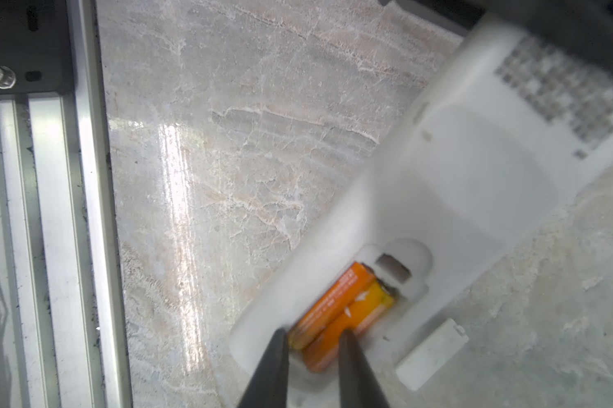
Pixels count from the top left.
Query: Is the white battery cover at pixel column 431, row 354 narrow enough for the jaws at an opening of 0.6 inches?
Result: nope
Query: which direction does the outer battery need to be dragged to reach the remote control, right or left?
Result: right
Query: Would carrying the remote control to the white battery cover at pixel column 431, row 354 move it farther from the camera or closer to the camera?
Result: farther
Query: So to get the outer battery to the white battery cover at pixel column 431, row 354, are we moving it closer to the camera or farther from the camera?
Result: farther
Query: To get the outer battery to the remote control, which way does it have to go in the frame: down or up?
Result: up
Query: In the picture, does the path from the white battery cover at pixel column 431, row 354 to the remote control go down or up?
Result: up
